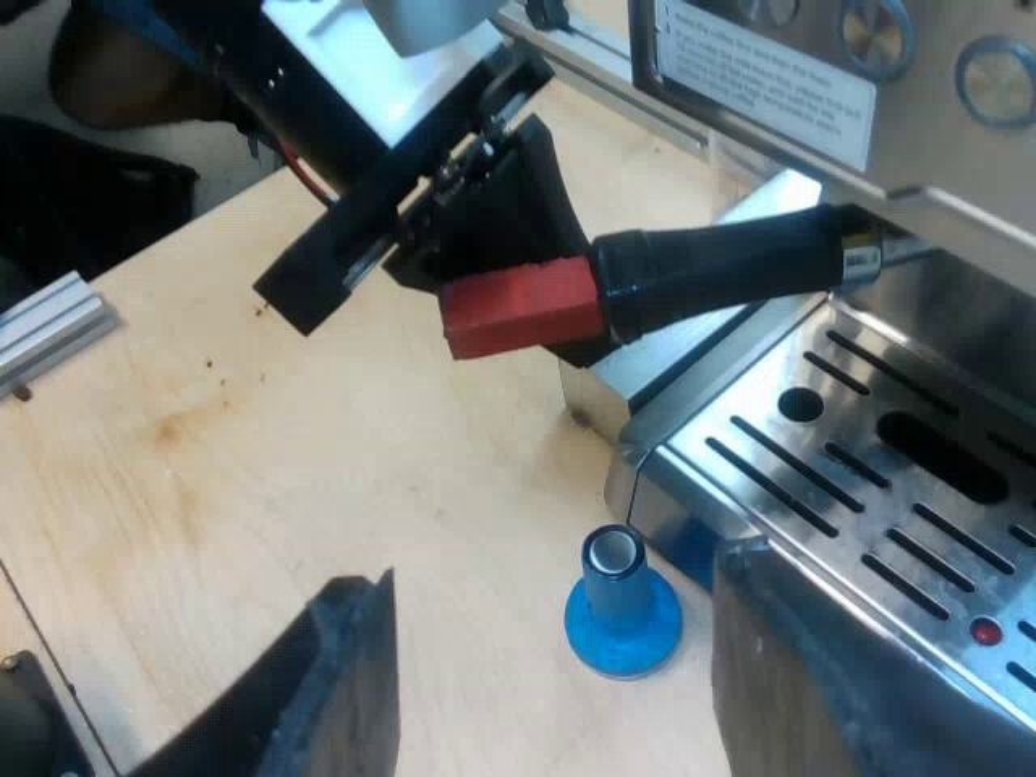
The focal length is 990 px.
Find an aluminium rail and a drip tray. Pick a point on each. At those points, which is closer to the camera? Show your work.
Aluminium rail: pixel (49, 334), depth ≈ 56.6 cm
Drip tray: pixel (858, 486), depth ≈ 39.7 cm
Comparison: 39.7 < 56.6
Answer: drip tray
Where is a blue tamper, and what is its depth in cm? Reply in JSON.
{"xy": [622, 612], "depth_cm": 39.7}
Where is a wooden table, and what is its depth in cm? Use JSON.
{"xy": [243, 486], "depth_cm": 50.8}
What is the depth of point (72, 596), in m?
0.482
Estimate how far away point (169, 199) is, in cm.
178.3
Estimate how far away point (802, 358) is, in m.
0.438
